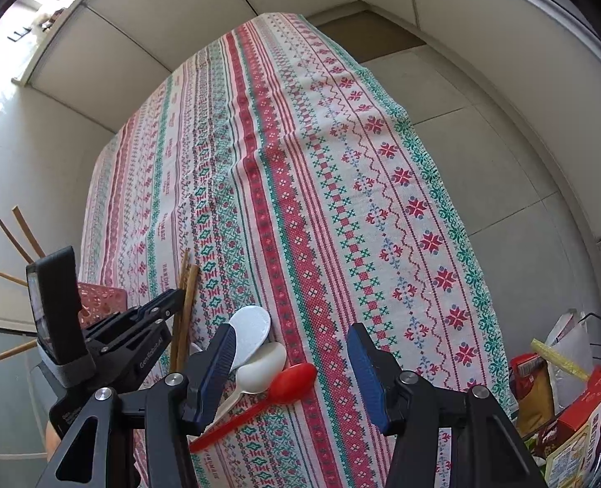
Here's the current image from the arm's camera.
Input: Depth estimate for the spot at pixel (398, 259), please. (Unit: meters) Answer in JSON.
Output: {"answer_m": 0.178}
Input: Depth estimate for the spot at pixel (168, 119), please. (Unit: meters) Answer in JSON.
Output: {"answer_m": 0.369}
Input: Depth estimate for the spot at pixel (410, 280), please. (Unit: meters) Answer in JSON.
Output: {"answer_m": 0.171}
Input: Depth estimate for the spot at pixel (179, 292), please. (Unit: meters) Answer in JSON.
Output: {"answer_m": 0.234}
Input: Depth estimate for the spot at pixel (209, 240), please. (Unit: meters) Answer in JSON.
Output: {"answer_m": 0.249}
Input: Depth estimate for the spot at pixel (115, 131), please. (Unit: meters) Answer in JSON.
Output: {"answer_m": 0.876}
